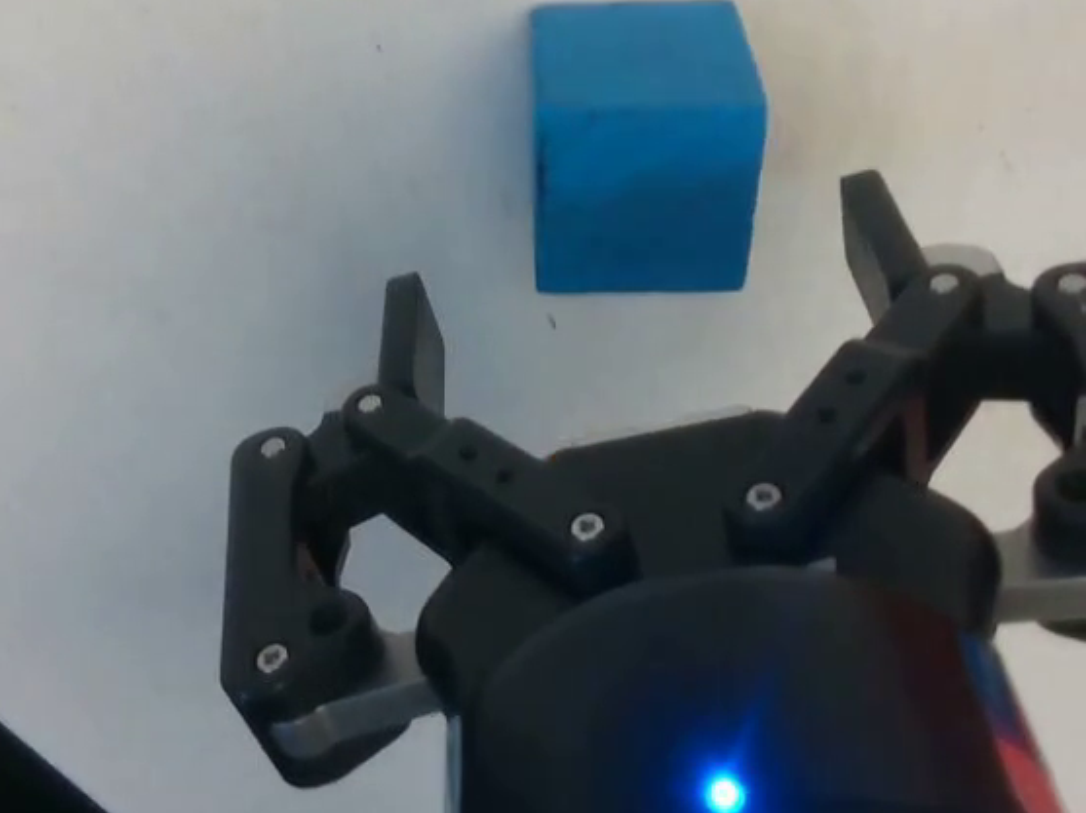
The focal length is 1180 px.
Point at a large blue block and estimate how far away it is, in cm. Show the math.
Position in the image: (650, 96)
Edges: (538, 149), (764, 144)
Size in pixels = sqrt((764 - 538)^2 + (149 - 144)^2) = 226 px
Actual size: about 4.5 cm
Depth = focal length * actual size / size in pixels = 1180 * 4.5 / 226 = 23.5 cm
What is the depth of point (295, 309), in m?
0.350
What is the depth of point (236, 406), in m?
0.377
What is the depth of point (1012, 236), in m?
0.323
